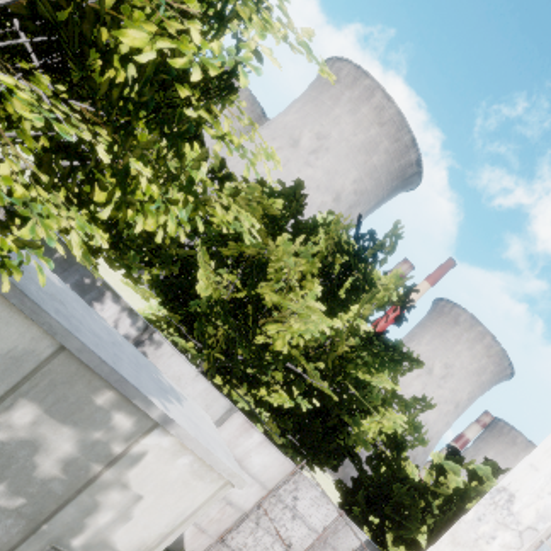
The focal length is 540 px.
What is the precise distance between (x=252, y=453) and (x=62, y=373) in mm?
7403

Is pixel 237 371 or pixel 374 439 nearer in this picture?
pixel 237 371

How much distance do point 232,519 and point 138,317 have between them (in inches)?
248

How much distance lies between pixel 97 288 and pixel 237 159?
2947 inches

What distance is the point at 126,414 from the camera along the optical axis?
7400 millimetres

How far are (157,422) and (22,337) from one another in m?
2.10

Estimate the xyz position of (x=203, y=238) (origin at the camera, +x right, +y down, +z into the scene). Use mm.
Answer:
(-1638, -728, 13225)

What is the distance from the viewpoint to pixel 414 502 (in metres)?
17.4

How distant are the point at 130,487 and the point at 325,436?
1119 centimetres

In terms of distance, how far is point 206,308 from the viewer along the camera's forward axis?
42.8ft

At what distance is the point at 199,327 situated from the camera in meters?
12.6

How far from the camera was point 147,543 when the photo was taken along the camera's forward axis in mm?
8162

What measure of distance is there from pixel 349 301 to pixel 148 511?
25.5ft

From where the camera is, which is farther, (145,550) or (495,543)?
(495,543)

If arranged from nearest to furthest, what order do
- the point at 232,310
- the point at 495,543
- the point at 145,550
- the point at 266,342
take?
1. the point at 145,550
2. the point at 495,543
3. the point at 232,310
4. the point at 266,342

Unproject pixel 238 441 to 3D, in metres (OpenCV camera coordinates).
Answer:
(-0.87, 4.12, 12.95)

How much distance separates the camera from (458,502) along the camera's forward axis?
18.3 metres

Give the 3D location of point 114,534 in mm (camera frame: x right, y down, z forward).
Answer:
(-2399, 3924, 7888)

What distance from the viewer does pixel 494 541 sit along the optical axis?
9.51 meters

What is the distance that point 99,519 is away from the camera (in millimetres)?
7712

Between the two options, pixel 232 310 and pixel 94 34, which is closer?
pixel 94 34

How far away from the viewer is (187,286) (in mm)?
14575

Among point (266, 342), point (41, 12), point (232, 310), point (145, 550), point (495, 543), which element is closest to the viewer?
point (41, 12)
